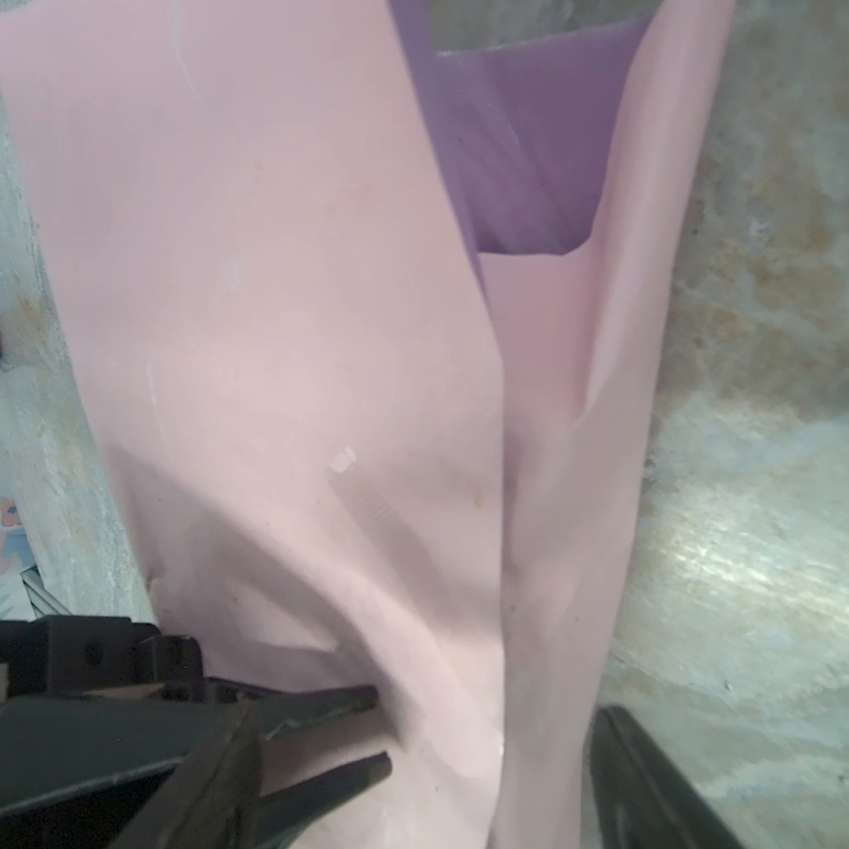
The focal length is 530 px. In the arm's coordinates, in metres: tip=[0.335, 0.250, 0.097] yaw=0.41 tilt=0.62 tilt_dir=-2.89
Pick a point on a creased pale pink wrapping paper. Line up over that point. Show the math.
Creased pale pink wrapping paper: at (369, 400)
Going straight down, the gripper lands at: (604, 522)
Error right in the picture ~ -0.022 m
Error up in the picture ~ 0.053 m
Picture right, in the arm's axes = (cos(yaw), sin(yaw)) = (cos(0.41), sin(0.41)) = (0.917, 0.399)
Picture up, in the arm's axes = (-sin(yaw), cos(yaw)) = (-0.399, 0.917)
Move = error right * picture right + error up * picture up = -0.022 * (0.917, 0.399) + 0.053 * (-0.399, 0.917) = (-0.041, 0.040) m
Target = tip + move = (0.335, 0.250) + (-0.041, 0.040) = (0.294, 0.290) m
Length of the move = sqrt((-0.041)**2 + 0.040**2) = 0.057 m
Already lined up (within 0.02 m)? 0.057 >= 0.02, so no
